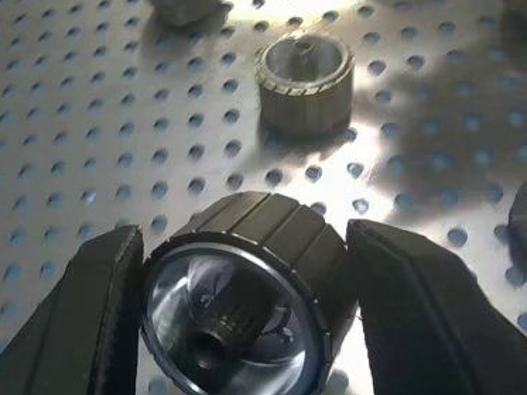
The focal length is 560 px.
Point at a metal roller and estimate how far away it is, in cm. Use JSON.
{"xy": [250, 302], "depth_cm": 9.1}
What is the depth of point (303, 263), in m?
0.085
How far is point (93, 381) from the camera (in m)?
0.066
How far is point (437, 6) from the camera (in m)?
0.230
